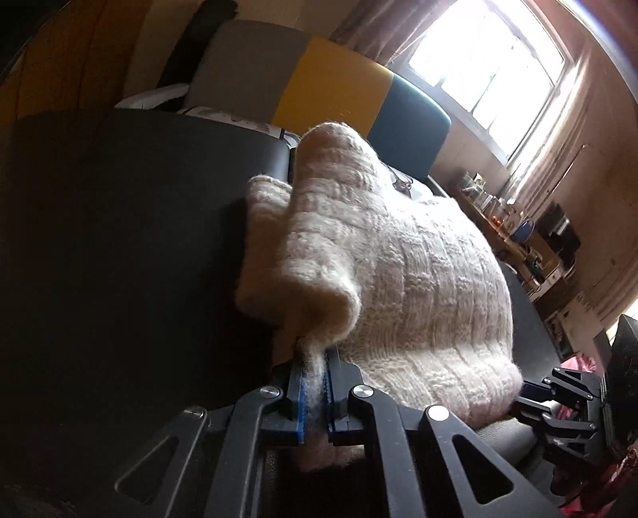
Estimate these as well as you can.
In the actual world, the dark round table at (119, 238) is how far from pixel (337, 157)? A rough figure will do. Answer in a sentence.
Answer:
The 3D distance between the dark round table at (119, 238) and pixel (337, 157) comes to 17 centimetres.
In the actual world, pixel (203, 295) is how far from pixel (110, 198)? A rough figure will do. Answer in a sentence.
Answer:
The 3D distance between pixel (203, 295) and pixel (110, 198) comes to 14 centimetres.
In the actual world, pixel (222, 422) is how far from pixel (190, 232)? A rough figure will do. Answer in a sentence.
Answer:
The 3D distance between pixel (222, 422) and pixel (190, 232) comes to 15 centimetres.
In the actual world, pixel (219, 362) is how far from pixel (462, 292)? A rough figure will do. Answer in a sentence.
Answer:
The 3D distance between pixel (219, 362) and pixel (462, 292) comes to 16 centimetres.
Find the distance between the dark round table at (119, 238) and the camera. A rough figure will do. Answer in a sentence.
Answer:
The range from the camera to the dark round table at (119, 238) is 14 centimetres.
the depth at pixel (203, 295)? A rough figure will do. Answer in a sentence.
Answer:
Judging by eye, pixel (203, 295) is 14 centimetres from the camera.
